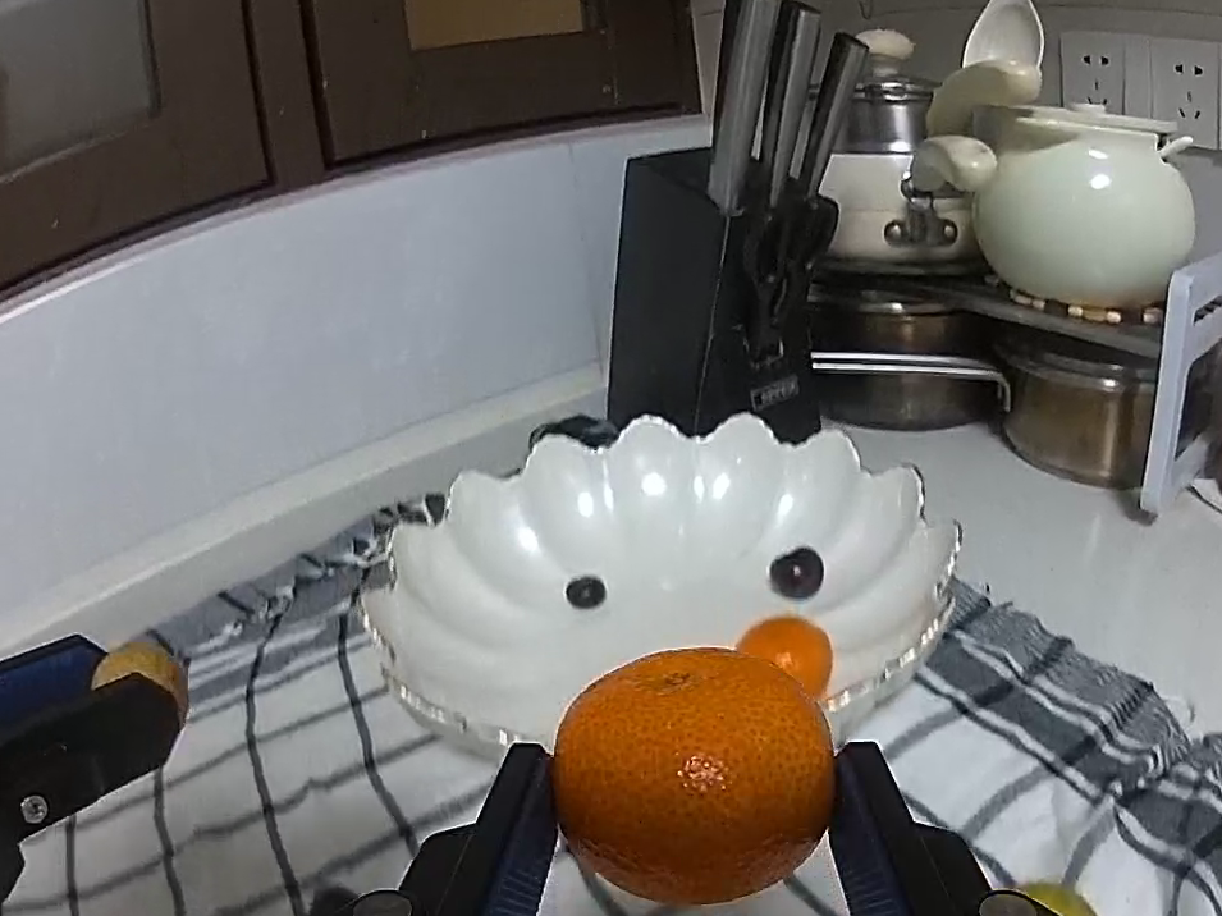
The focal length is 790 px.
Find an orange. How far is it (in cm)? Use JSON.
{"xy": [691, 764], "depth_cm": 10.8}
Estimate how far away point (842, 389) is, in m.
0.613
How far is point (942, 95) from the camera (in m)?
0.453
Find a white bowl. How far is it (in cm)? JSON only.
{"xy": [683, 527], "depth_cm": 47.2}
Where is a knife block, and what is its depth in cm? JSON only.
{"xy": [683, 365], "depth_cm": 50.9}
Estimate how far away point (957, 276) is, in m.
0.532
